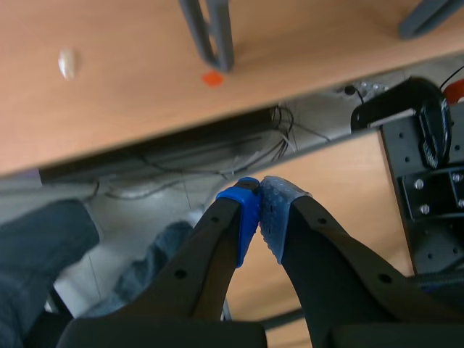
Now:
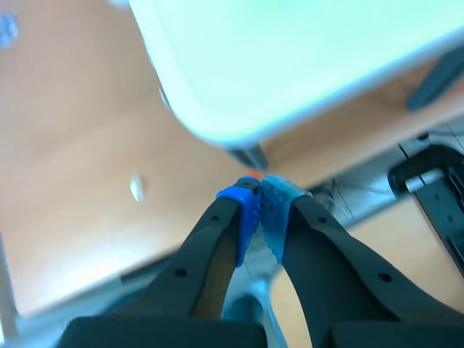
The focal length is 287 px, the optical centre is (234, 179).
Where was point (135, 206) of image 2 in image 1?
[64, 86]
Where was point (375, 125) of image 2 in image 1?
[360, 46]
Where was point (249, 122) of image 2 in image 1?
out of view
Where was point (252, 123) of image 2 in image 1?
out of view
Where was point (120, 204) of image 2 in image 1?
[43, 79]
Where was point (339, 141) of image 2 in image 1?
[318, 56]
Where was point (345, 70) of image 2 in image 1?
out of view
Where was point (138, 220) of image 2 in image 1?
[65, 104]
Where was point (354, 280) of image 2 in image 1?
on the gripper
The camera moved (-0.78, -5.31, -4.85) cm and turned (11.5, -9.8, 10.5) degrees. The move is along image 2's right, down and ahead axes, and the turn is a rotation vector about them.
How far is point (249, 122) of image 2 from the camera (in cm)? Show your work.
In image 1: out of view, so can't triangulate
Depth by eye ≈ 21.8 cm
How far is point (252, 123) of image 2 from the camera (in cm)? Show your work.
In image 1: out of view, so can't triangulate
Depth by eye ≈ 21.8 cm
